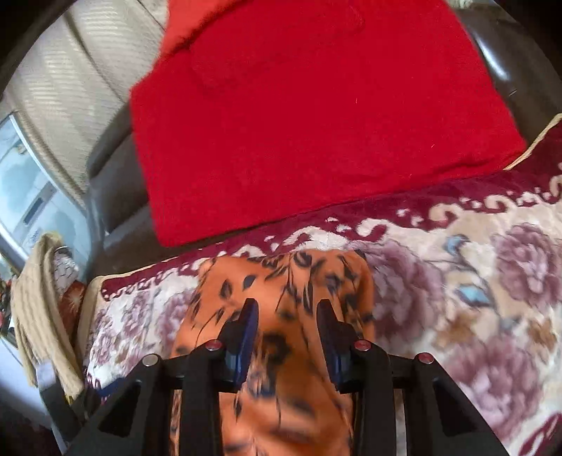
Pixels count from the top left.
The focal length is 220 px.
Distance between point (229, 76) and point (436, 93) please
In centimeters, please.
39.2 cm.

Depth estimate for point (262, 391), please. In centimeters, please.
12.8 cm.

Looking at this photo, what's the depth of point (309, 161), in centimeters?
34.9 cm.

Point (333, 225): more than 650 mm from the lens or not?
No.

